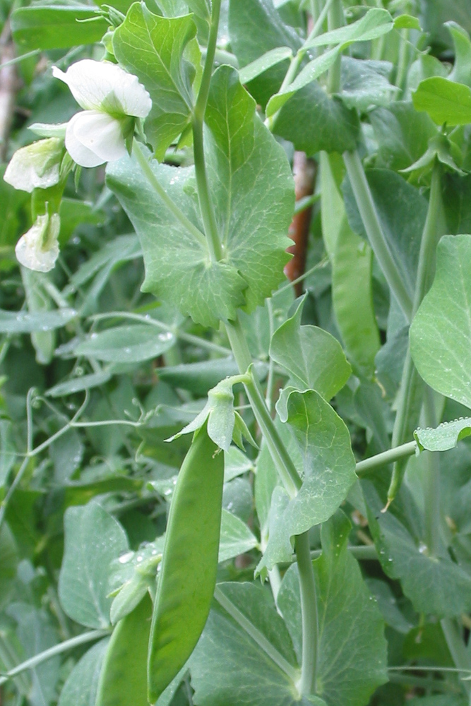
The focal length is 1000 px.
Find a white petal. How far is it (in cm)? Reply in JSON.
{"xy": [106, 88], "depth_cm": 27.3}
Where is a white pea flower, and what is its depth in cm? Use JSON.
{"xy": [102, 109], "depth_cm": 27.8}
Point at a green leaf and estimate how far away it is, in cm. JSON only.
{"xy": [232, 210], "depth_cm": 31.7}
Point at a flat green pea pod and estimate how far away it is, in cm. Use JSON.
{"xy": [186, 563], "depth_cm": 27.2}
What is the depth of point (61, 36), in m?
0.369
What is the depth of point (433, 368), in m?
0.307
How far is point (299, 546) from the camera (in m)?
0.298
